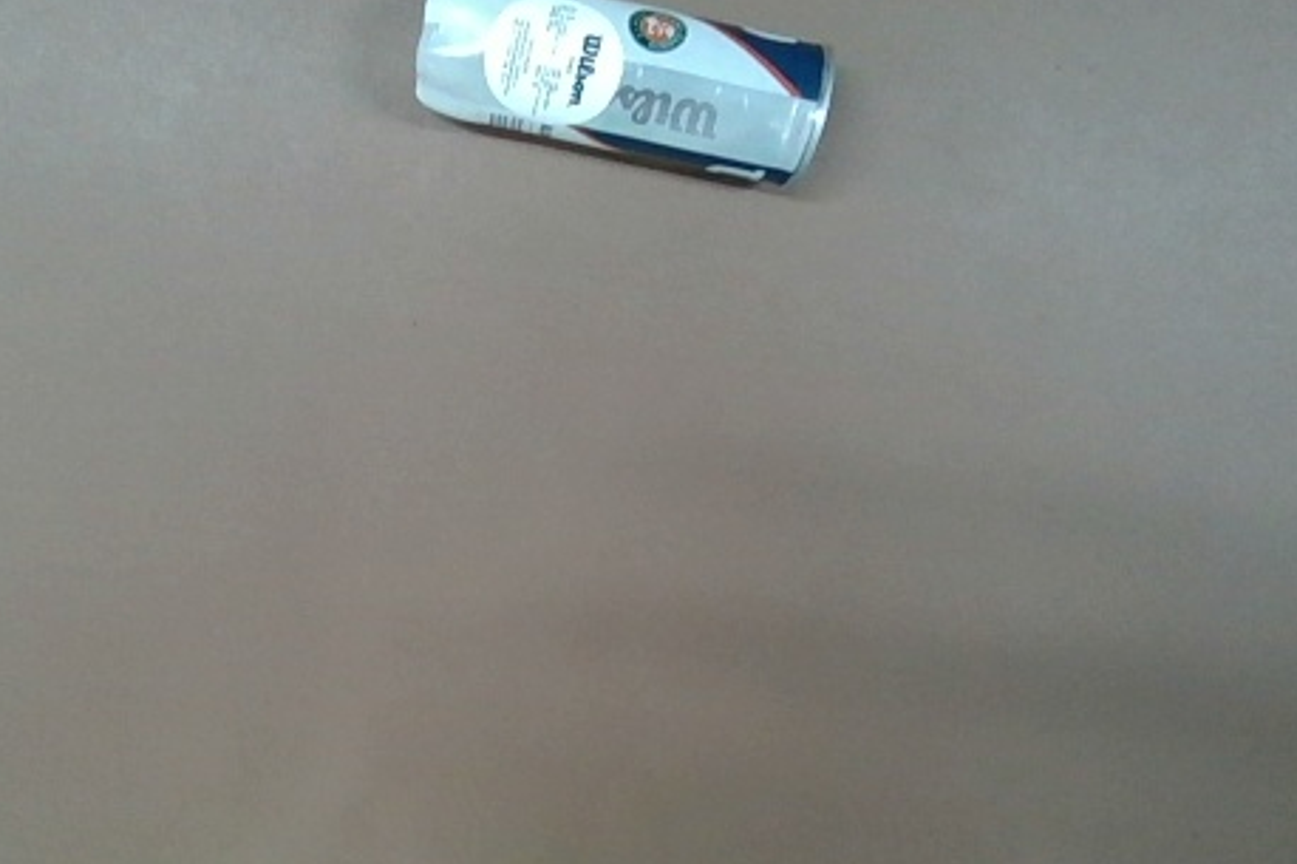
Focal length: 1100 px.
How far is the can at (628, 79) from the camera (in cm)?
56.2
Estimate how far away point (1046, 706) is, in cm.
72.6
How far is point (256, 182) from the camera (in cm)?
63.9
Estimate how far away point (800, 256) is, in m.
0.649
